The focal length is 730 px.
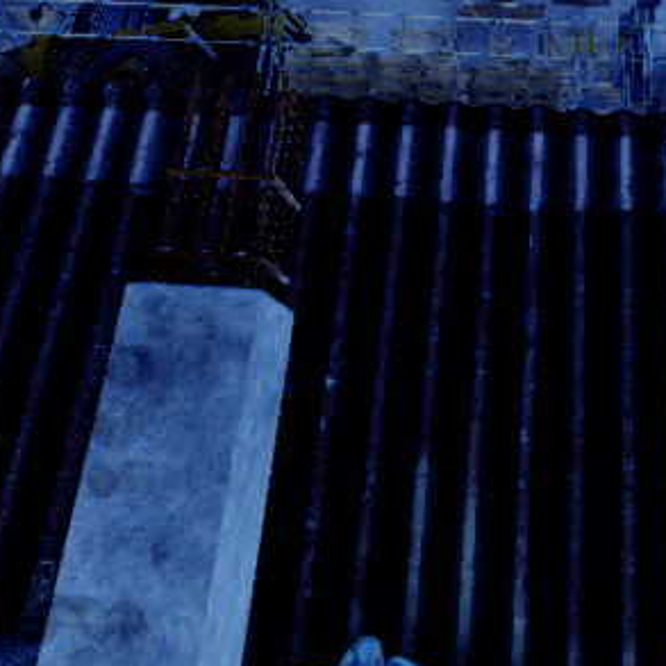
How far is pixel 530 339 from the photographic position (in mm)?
7448

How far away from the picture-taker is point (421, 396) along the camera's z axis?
7615 mm

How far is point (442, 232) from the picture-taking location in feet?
25.6

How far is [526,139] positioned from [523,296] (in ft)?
6.00

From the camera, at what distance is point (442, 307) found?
7698 millimetres

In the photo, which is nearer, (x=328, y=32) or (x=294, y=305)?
(x=294, y=305)

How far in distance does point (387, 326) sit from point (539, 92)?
12.8 ft

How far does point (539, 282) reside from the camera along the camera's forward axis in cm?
754

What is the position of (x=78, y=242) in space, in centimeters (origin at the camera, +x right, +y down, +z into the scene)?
(-270, -108, 859)

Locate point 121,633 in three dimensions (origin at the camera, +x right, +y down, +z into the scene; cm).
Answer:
(-76, 109, 329)

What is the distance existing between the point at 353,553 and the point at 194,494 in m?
4.53

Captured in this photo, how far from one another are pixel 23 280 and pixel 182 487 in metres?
6.07

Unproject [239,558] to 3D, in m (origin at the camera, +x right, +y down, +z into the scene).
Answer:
(-0.36, 0.93, 3.58)

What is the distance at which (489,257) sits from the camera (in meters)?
7.65

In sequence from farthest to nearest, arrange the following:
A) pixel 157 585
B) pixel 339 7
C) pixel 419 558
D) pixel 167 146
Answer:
1. pixel 339 7
2. pixel 167 146
3. pixel 419 558
4. pixel 157 585

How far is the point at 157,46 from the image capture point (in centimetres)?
1119

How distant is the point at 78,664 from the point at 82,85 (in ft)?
24.0

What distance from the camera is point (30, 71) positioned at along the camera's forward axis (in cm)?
1358

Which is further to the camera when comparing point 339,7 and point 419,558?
point 339,7

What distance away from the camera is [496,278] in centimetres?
768

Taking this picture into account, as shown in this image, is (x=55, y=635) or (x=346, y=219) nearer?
(x=55, y=635)

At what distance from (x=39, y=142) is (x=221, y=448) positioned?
700 centimetres

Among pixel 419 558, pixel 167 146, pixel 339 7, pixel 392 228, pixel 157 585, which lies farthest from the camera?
pixel 339 7
